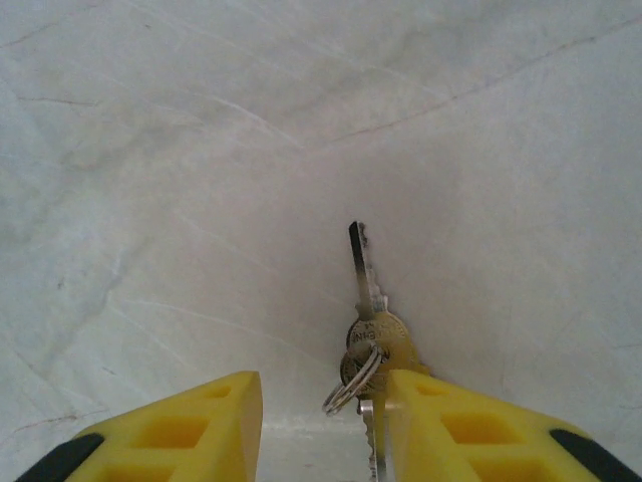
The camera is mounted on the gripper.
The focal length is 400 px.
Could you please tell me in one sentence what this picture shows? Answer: The picture shows a small bunch of metal keys on a ring, lying on a pale marble-look surface near the yellow jaws of a gripper.
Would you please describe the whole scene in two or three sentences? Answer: A pale grey, marble-look surface with thin veins fills most of the view. Some metal keys joined by a ring lie on it in the lower middle, with one key pointing upward. Two yellow gripper fingers with dark parts reach in from the bottom corners, and the right one partly covers the keys.
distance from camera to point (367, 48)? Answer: 96 millimetres, roughly.
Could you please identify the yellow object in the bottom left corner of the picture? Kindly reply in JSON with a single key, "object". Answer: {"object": "gripper finger"}
